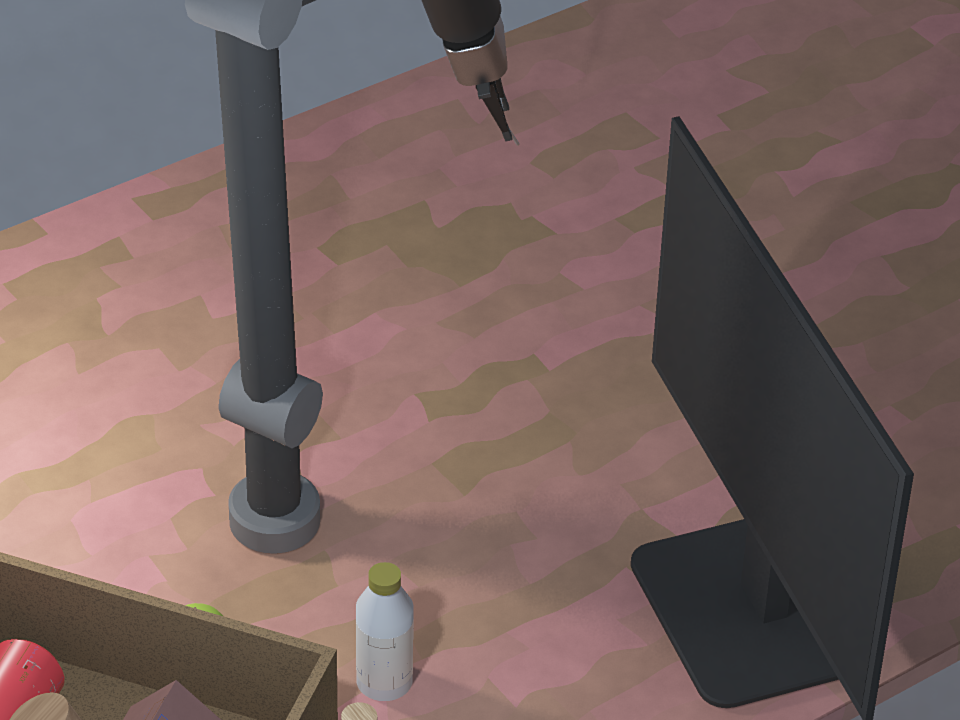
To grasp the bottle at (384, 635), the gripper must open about 0.05 m.
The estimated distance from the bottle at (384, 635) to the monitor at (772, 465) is 0.39 m.
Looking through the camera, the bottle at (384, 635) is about 2.80 m away.
